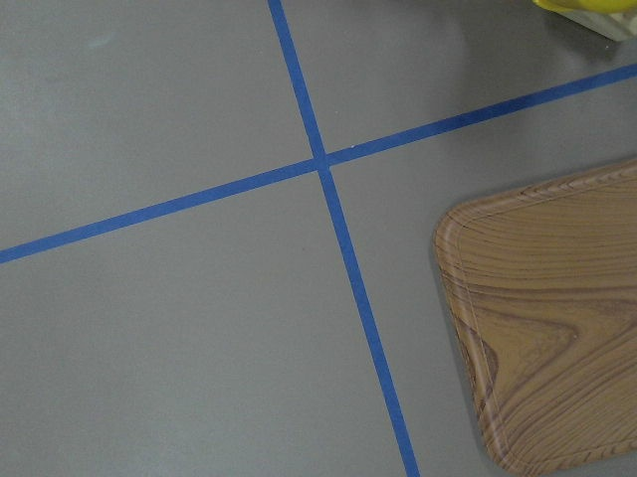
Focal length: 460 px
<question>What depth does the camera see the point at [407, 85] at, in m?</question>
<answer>0.362</answer>
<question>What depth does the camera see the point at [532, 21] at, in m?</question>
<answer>0.360</answer>
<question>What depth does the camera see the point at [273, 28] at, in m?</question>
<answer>0.363</answer>
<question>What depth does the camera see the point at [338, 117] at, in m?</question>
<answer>0.363</answer>
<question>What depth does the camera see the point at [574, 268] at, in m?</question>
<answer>0.346</answer>
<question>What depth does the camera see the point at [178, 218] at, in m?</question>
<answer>0.367</answer>
